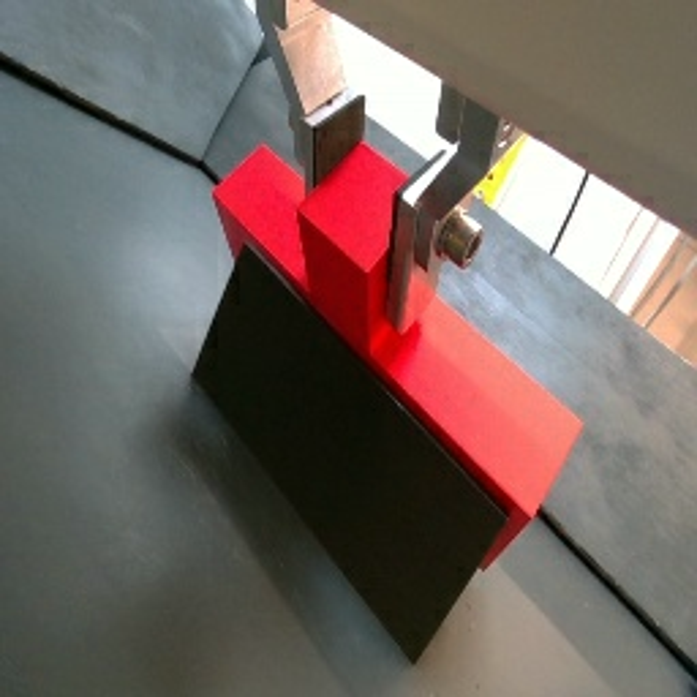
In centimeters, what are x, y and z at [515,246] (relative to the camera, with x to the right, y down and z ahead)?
(18.4, -8.3, 44.5)

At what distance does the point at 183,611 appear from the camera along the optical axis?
10.3cm

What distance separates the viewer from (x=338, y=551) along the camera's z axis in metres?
0.148

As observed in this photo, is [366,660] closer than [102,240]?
Yes

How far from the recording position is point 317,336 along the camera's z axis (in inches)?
5.94

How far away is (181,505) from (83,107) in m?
0.350

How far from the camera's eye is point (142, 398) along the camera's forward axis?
14.9cm

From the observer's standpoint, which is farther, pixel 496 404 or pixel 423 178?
pixel 496 404

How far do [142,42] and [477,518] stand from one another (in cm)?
45.2

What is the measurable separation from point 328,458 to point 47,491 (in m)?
0.082

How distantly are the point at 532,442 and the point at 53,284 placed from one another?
0.178 m

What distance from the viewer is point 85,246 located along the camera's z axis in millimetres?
200

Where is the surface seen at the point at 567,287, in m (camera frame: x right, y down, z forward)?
(0.228, -0.048, 0.425)

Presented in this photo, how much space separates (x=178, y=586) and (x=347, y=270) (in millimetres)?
79

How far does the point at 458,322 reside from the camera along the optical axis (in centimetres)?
15.2

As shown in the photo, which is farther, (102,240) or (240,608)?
(102,240)

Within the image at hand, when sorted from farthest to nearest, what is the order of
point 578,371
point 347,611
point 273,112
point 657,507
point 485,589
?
point 273,112, point 578,371, point 657,507, point 485,589, point 347,611

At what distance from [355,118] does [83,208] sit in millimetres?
170

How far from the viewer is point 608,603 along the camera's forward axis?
28.9cm

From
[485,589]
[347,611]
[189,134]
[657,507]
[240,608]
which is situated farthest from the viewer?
[189,134]

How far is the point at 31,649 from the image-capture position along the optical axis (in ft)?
0.260

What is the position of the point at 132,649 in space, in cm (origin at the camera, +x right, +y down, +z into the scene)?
(-4.4, 4.7, 8.9)

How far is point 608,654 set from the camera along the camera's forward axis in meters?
0.230
